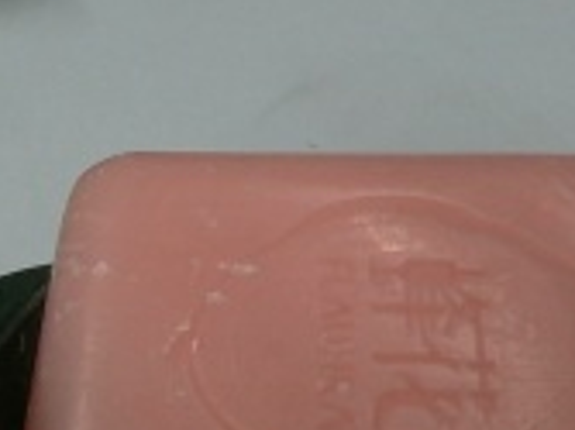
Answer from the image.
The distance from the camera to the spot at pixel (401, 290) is 7.8 centimeters.
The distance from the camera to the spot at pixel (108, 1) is 23.7 centimeters.
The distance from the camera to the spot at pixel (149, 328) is 7.9 centimeters.
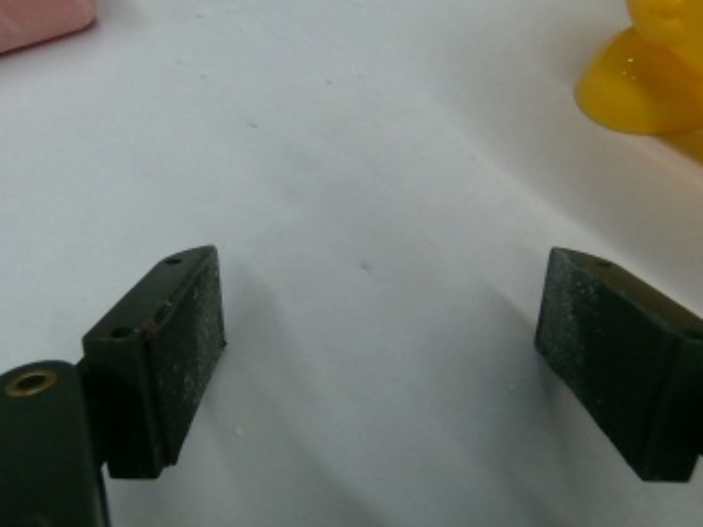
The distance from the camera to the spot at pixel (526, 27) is 15.5 centimeters.
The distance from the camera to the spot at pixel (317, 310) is 10.7 centimeters.
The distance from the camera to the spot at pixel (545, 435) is 9.6 centimeters.
